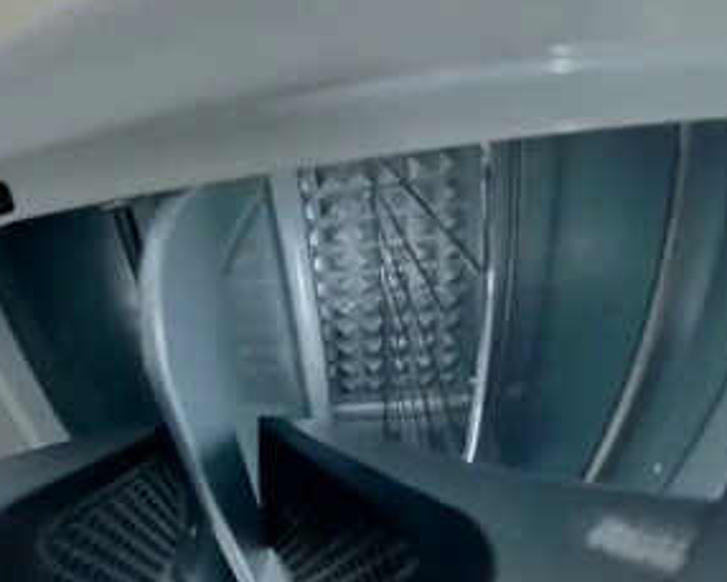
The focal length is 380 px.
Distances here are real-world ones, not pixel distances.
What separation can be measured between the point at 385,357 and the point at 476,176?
182mm

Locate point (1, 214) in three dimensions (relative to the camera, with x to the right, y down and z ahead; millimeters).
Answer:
(-68, -13, 51)

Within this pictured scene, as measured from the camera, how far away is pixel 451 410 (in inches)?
16.29

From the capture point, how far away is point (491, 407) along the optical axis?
39.0 centimetres

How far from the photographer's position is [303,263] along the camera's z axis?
32.1 cm

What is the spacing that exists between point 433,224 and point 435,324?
0.311 feet

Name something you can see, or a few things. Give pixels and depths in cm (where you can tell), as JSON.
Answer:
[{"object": "rack", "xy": [418, 263], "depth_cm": 33.5}, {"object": "grey baking tray", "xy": [202, 329]}]

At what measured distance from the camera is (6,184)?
0.049 meters

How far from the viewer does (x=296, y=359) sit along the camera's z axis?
14.31 inches

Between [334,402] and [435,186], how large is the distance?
0.776ft

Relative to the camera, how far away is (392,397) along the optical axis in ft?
1.336

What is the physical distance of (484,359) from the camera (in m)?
0.374

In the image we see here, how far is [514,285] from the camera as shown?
1.070 feet

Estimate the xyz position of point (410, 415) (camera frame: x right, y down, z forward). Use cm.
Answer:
(5.2, 12.9, 41.4)

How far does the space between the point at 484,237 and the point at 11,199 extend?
321 millimetres
